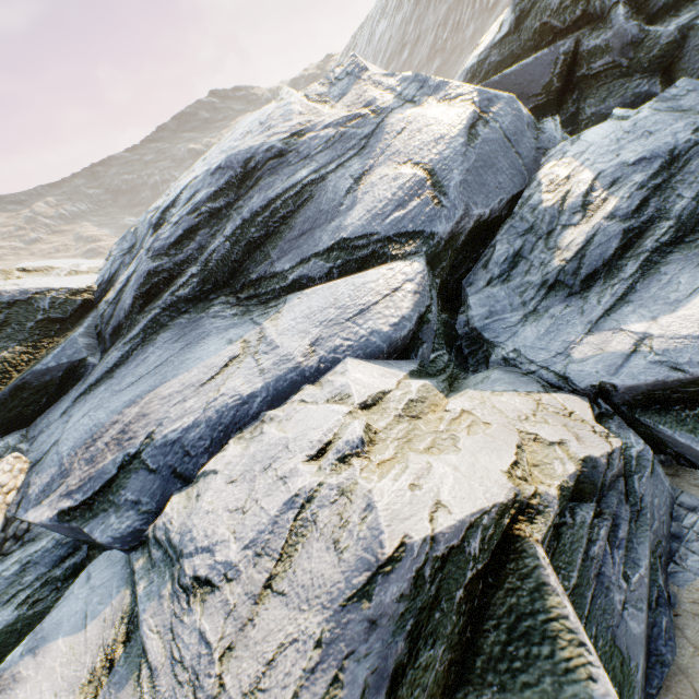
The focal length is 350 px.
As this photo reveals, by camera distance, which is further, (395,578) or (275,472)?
(275,472)

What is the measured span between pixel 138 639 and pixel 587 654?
172 inches

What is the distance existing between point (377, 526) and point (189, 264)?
9.41 metres

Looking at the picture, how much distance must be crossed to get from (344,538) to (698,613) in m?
4.33

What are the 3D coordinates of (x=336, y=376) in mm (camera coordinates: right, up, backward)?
(-171, -364, -4758)

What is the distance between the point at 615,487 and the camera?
12.5 ft

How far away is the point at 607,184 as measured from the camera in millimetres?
6266

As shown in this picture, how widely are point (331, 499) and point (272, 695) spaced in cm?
120

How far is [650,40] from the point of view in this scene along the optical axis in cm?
858

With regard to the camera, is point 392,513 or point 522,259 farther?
point 522,259

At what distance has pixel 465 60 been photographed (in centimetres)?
5494

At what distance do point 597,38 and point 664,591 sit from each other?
12732mm

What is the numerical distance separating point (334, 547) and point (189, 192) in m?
11.6

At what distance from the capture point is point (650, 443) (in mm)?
5102

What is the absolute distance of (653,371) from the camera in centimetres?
443

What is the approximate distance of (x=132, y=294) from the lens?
9.70 m

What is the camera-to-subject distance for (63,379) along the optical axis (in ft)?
33.6

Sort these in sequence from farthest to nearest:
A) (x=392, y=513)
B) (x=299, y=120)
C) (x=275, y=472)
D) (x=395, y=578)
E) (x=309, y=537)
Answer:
(x=299, y=120) > (x=275, y=472) > (x=309, y=537) > (x=392, y=513) > (x=395, y=578)

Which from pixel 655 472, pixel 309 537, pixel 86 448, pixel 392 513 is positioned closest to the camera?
pixel 392 513

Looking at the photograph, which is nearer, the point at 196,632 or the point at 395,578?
the point at 395,578

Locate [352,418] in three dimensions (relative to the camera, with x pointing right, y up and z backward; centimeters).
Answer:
(3, -73, -368)

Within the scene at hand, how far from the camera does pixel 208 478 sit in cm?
457

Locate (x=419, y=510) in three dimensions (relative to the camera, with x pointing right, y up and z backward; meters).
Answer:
(0.50, -1.15, -2.50)
